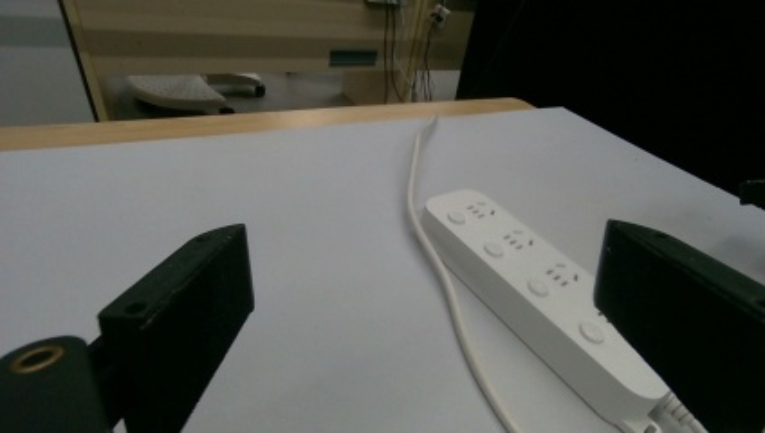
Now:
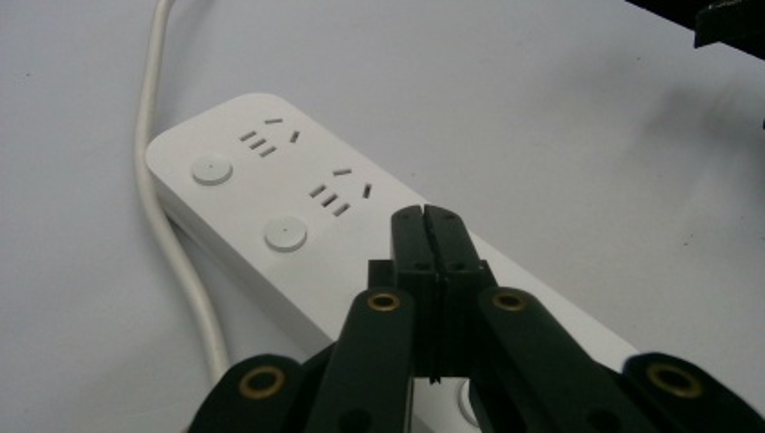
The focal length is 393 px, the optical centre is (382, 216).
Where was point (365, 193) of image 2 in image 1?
[530, 243]
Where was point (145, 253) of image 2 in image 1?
[410, 251]
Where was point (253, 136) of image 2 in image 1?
[472, 207]
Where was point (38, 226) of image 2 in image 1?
[361, 229]
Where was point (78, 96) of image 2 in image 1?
[368, 177]
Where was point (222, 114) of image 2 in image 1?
[457, 195]
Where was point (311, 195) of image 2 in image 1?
[504, 238]
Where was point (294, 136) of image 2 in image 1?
[492, 212]
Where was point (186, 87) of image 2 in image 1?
[419, 182]
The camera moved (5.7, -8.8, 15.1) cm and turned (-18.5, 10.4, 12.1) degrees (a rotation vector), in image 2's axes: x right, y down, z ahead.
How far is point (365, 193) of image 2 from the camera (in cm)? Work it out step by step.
In image 1: (530, 243)
Lens distortion: small
Without the rotation = (530, 243) rotated by (18.5, -10.4, -12.1) degrees = (446, 92)
Disparity in y = 92 - 193 = -101 px
Pixels from centre = 92 - 216 = -124 px
Depth = (focal length * move down - pixels from centre * move ahead) / disparity = (393 * (-8.8) - (-124) * 15.1) / (-101) = (-3458.4 - (-1872.4)) / (-101) = -1586 / (-101) = 15.7 cm
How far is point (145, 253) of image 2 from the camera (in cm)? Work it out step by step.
In image 1: (410, 251)
Lens distortion: small
Without the rotation = (410, 251) rotated by (18.5, -10.4, -12.1) degrees = (331, 124)
Disparity in x = 331 - 145 = 186 px
Pixels from centre = 331 - 382 = -51 px
Depth = (focal length * move right - pixels from centre * move ahead) / disparity = (393 * 5.7 - (-51) * 15.1) / 186 = (2240.1 - (-770.1)) / 186 = 3010.2 / 186 = 16.2 cm
